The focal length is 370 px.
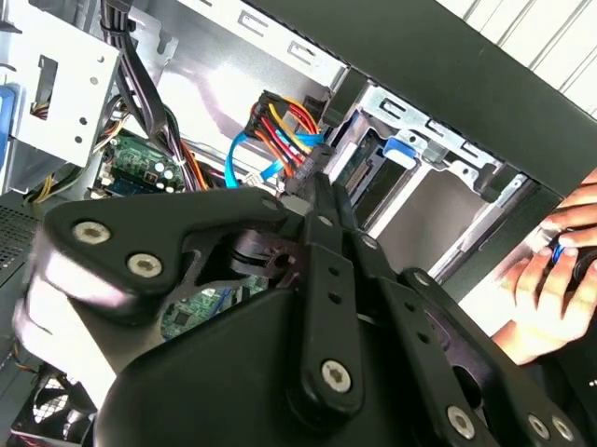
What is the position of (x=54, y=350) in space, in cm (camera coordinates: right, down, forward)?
(-4.8, 2.6, 7.2)

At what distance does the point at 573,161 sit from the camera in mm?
175

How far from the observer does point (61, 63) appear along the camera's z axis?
6.09 inches

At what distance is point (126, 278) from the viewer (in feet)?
0.213

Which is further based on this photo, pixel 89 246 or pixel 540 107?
pixel 540 107

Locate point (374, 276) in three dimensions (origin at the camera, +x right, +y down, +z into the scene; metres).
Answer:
(0.023, 0.016, 0.108)

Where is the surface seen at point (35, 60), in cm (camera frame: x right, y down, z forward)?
(-11.0, -6.8, 15.4)

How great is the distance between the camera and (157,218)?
83 mm

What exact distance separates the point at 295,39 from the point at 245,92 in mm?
184

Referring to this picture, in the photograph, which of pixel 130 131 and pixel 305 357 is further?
pixel 130 131

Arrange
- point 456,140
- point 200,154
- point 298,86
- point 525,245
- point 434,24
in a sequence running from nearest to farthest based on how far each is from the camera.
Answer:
point 434,24 → point 456,140 → point 298,86 → point 200,154 → point 525,245

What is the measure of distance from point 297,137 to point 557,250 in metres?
0.358

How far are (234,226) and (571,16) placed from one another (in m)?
0.359

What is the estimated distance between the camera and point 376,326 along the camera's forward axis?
0.094 m

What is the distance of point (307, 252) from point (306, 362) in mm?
38

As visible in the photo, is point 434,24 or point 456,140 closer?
point 434,24

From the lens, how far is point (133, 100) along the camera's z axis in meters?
0.223

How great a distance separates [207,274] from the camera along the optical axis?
0.104 m

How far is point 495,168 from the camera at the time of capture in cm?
18.3

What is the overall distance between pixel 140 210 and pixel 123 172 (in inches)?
11.29

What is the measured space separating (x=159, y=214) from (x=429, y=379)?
6.8cm

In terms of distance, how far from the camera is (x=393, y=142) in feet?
0.601

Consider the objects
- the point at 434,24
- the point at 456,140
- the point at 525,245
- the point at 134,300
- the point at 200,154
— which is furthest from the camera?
the point at 525,245
